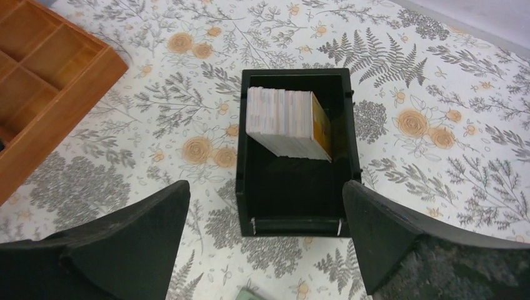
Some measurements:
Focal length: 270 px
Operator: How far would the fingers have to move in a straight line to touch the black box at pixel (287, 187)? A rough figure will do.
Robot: Approx. 19 cm
